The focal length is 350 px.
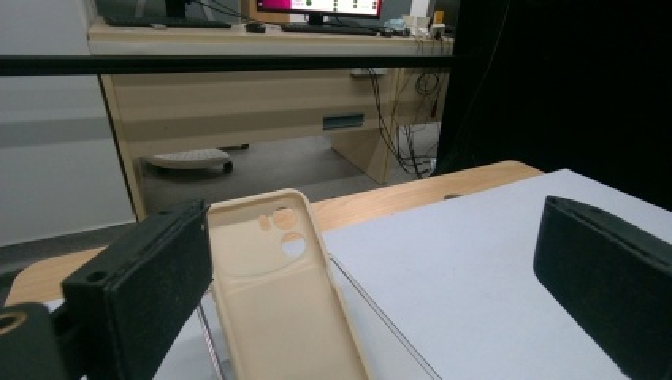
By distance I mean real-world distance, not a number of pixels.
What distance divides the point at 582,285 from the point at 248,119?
140.7cm

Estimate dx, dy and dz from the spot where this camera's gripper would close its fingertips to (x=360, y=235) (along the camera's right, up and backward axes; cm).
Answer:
(1.8, -4.6, -29.5)

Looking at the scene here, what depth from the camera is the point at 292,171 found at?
194.3cm

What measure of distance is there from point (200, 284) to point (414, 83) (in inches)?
67.84

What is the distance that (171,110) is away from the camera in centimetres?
123.1

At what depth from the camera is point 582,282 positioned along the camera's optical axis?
0.077 m

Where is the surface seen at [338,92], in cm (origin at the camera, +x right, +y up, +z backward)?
(0.5, 42.7, -150.8)

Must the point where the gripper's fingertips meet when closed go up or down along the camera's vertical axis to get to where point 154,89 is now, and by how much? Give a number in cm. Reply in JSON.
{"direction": "up", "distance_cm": 35.1}

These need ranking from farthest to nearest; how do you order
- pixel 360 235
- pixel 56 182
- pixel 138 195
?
1. pixel 138 195
2. pixel 56 182
3. pixel 360 235

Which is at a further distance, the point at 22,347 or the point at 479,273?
the point at 479,273

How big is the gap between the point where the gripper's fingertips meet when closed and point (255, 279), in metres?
0.143

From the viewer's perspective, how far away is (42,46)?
3.134ft

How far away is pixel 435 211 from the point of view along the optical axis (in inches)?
18.44

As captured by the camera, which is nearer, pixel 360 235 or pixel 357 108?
pixel 360 235

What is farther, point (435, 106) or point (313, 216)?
point (435, 106)

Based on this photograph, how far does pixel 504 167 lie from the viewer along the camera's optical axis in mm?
671

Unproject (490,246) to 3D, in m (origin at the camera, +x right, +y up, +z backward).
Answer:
(0.182, -0.067, -0.407)

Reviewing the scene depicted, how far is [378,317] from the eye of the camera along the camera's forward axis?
0.302 m

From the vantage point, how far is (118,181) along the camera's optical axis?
1.220 m

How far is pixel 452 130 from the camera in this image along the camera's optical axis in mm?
1532

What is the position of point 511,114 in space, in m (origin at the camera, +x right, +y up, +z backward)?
(0.762, 0.330, -1.499)

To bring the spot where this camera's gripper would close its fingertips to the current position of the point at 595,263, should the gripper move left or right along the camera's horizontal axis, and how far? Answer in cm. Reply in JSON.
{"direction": "right", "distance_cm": 4.6}

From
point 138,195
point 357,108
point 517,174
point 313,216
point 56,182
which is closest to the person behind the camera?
point 313,216

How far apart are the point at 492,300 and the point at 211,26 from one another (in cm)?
142.1

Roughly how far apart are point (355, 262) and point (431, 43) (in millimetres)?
1507

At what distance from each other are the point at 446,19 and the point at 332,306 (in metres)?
1.964

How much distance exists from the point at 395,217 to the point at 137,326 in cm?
40.1
